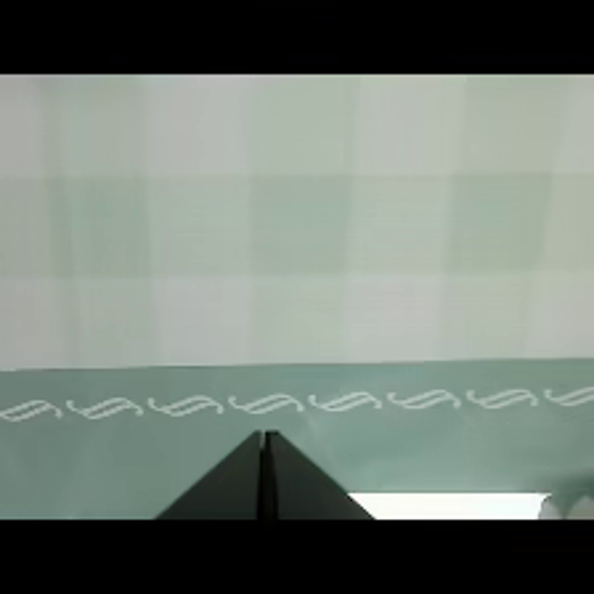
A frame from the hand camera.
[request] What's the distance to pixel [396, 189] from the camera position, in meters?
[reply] 0.255
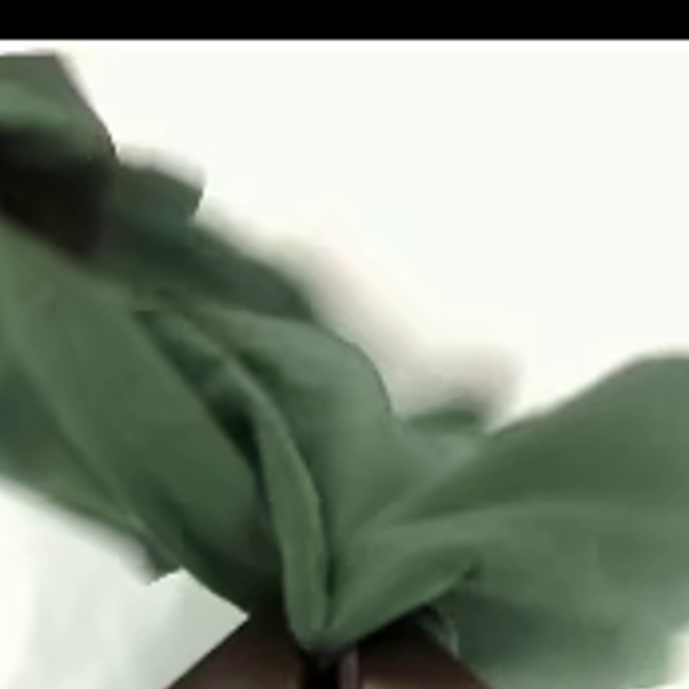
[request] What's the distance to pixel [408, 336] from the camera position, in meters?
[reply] 0.588
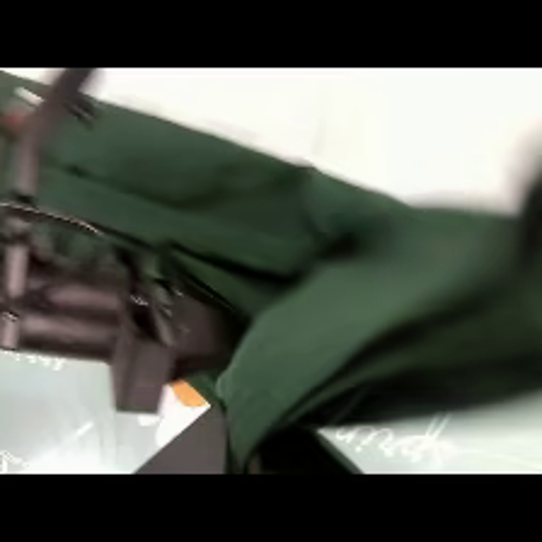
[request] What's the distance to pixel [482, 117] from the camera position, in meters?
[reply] 0.324
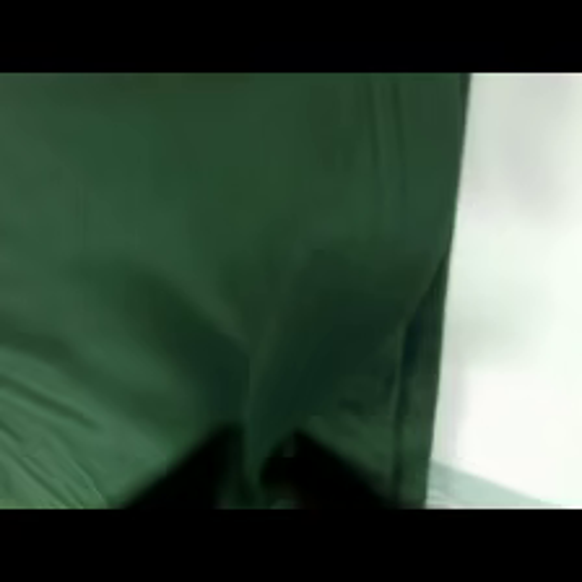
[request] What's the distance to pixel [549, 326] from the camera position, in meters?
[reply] 0.159
